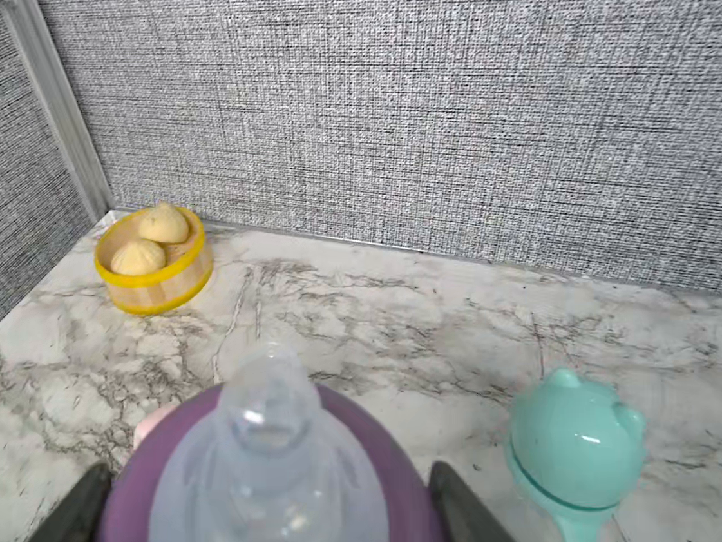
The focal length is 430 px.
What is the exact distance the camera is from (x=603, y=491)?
300 millimetres

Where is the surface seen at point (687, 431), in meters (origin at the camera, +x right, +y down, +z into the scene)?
(0.301, 0.141, 0.499)

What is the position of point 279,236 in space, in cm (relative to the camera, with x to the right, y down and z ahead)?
(-13.9, -5.4, 70.2)

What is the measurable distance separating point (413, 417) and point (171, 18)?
583mm

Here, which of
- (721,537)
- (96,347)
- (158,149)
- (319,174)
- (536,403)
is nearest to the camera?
(536,403)

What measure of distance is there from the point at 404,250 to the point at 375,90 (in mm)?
227

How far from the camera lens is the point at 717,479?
46.8 centimetres

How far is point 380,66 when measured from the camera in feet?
1.791

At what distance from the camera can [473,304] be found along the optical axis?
1.989 feet

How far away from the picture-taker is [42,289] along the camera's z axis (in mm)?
600

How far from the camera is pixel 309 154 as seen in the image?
63.9 centimetres

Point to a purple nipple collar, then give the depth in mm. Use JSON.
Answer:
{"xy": [123, 540], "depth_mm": 72}

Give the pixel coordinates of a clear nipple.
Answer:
[272,459]

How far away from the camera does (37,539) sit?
2.55 inches

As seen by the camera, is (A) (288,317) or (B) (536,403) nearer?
(B) (536,403)

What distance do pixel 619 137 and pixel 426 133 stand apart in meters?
0.199

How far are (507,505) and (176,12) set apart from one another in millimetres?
670

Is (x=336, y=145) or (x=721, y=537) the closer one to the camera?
(x=721, y=537)

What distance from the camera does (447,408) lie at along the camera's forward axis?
501 mm
